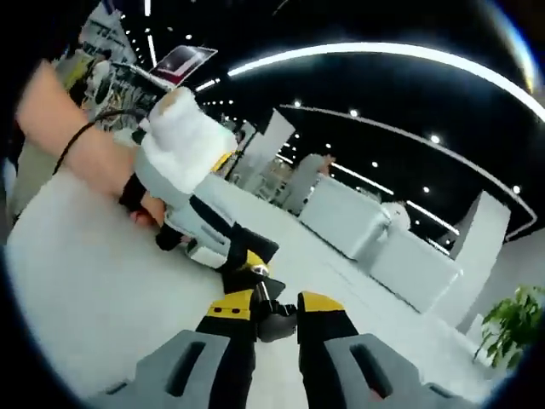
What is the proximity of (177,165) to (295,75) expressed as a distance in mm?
4044

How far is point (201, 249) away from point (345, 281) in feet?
1.260

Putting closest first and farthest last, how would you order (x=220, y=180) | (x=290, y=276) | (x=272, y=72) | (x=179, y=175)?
(x=179, y=175) < (x=290, y=276) < (x=220, y=180) < (x=272, y=72)

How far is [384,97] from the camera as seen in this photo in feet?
7.186

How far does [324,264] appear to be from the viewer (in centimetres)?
44.5

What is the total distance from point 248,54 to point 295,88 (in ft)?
4.421

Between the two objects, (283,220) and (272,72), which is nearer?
(283,220)

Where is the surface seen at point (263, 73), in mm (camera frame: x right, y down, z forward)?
(-416, -3182, 3496)

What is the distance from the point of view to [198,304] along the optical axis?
118 millimetres

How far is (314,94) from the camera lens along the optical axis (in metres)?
3.343

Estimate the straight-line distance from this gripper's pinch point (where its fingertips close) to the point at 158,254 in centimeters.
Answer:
12.5

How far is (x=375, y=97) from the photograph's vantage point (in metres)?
2.329

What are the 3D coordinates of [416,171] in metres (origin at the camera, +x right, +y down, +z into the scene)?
(3.074, -0.755, 3.161)

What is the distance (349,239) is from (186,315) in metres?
0.748

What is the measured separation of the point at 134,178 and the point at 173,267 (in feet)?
0.283

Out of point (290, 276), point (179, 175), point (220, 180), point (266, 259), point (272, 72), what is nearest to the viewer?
point (179, 175)

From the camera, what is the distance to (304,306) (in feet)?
0.283

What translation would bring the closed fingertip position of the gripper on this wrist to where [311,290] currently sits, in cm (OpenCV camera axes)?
(3.7, 8.1, 13.3)

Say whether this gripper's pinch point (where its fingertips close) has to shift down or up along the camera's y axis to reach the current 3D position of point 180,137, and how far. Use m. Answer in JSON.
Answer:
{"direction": "up", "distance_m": 0.099}

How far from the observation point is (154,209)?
0.122m

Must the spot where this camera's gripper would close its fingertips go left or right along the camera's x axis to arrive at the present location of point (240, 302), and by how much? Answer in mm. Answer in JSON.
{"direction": "left", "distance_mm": 33}

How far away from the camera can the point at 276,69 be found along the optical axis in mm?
3158

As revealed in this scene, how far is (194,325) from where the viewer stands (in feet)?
0.313

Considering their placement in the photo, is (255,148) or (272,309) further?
(255,148)

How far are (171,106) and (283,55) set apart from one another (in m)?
3.157

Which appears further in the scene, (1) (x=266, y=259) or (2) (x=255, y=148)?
(2) (x=255, y=148)

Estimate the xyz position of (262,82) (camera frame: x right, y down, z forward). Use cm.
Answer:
(-46.6, -318.3, 385.8)
